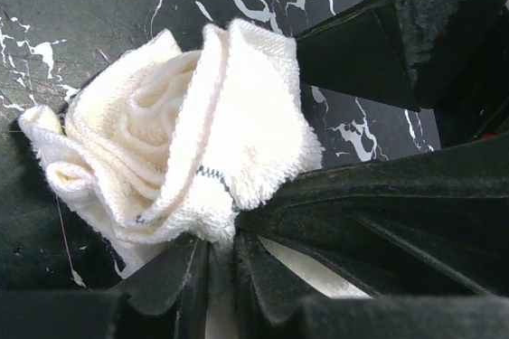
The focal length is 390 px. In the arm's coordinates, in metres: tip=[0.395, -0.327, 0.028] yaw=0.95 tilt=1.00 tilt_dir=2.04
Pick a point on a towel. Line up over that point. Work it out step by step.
Towel: pixel (183, 140)
Where the gripper would land: (221, 229)
Gap right in the image ≈ -0.034 m
Gap up in the image ≈ 0.030 m
Image right, in the arm's axes = (cos(yaw), sin(yaw)) = (cos(0.95), sin(0.95)) = (0.582, 0.813)
Image up, in the arm's axes = (-sin(yaw), cos(yaw)) = (-0.813, 0.582)
Move = gap right · image right + gap up · image up = -0.034 · (0.582, 0.813) + 0.030 · (-0.813, 0.582) = (-0.044, -0.010) m
New position = tip + move = (0.395, -0.327) + (-0.044, -0.010) = (0.351, -0.337) m
Distance to move = √((-0.044)² + (-0.010)²) = 0.045 m
Lined up before moving (within 0.02 m)? 0.045 ≥ 0.02, so no
